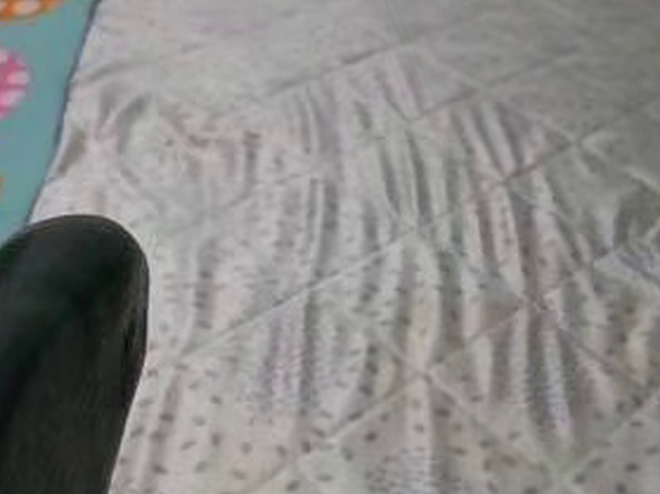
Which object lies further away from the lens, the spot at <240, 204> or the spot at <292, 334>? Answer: The spot at <240, 204>.
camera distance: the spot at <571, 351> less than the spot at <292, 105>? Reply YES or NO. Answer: YES.
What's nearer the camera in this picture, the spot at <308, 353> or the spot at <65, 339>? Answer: The spot at <65, 339>.
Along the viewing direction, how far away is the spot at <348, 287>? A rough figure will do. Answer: 590 mm.
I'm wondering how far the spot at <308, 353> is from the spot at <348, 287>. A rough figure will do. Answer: 61 mm.
